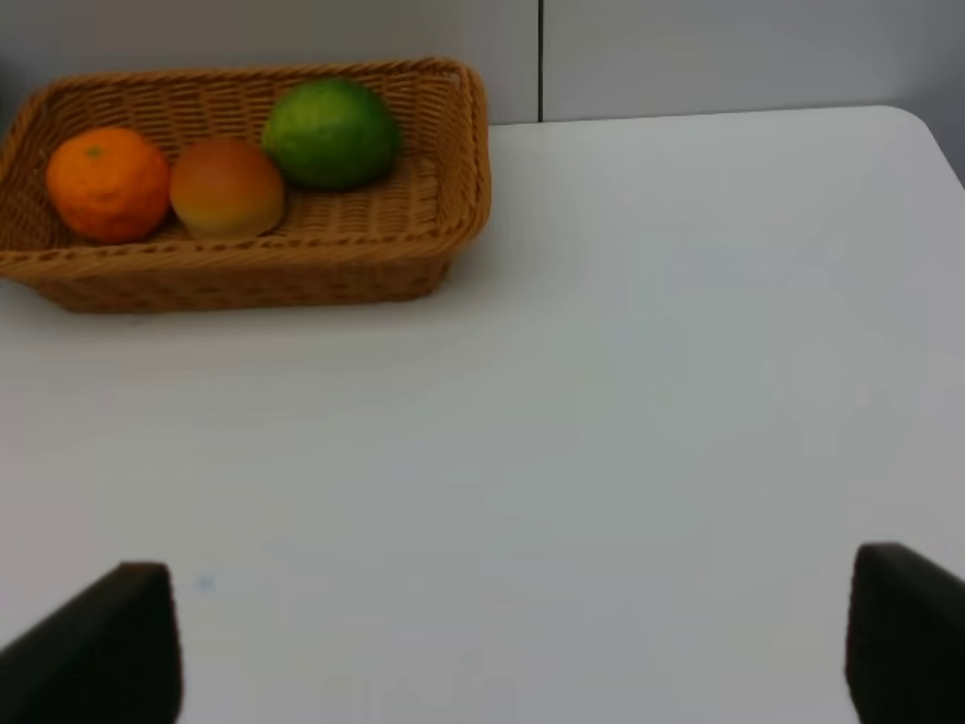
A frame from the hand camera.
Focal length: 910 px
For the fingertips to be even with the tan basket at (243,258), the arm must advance 36.5 cm.
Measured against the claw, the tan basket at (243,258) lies left.
